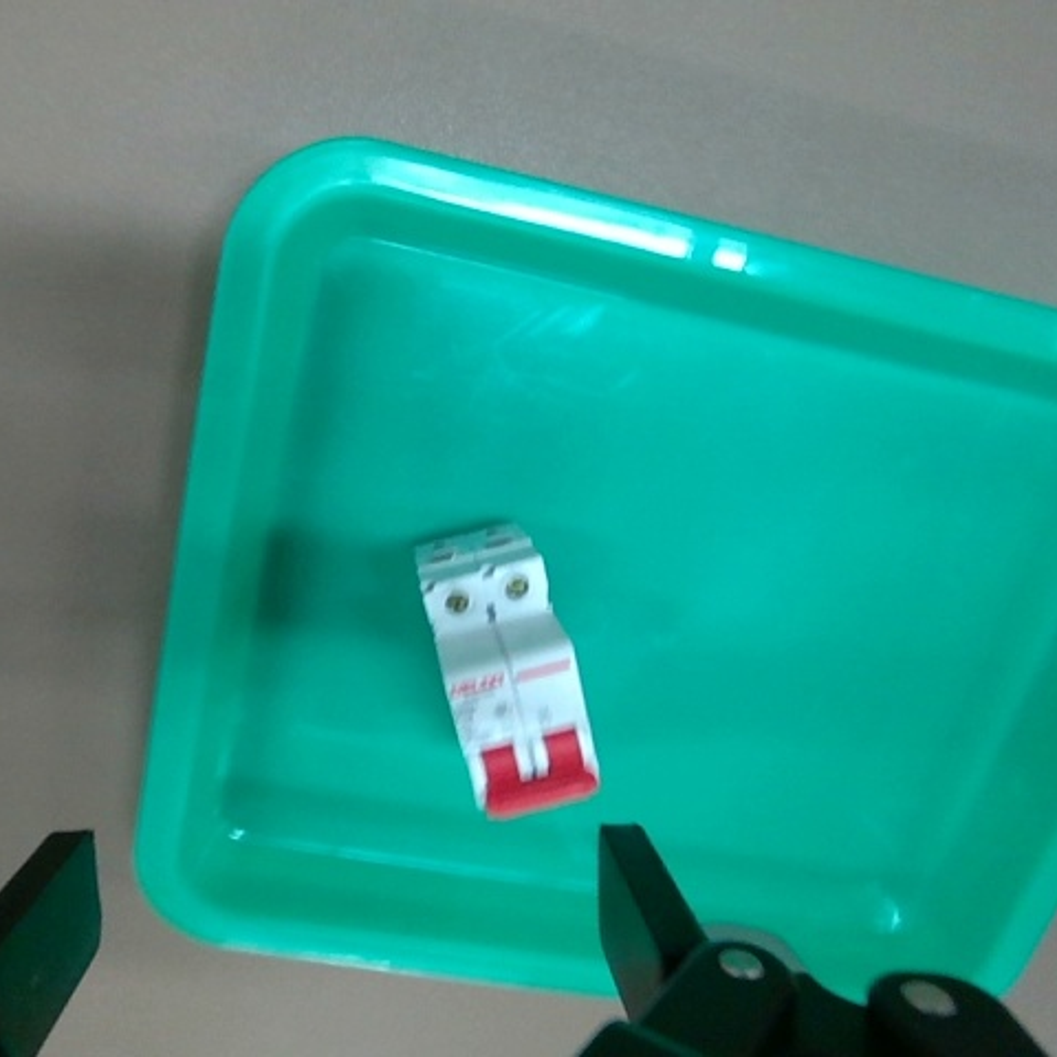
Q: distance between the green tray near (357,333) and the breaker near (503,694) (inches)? Roughly 4.6 in.
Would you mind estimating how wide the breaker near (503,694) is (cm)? About 3.6 cm, judging by the image.
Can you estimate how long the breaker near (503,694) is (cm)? Estimated 8.6 cm.
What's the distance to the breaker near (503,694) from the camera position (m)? 0.228 m, roughly.
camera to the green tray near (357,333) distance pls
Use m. 0.260 m.
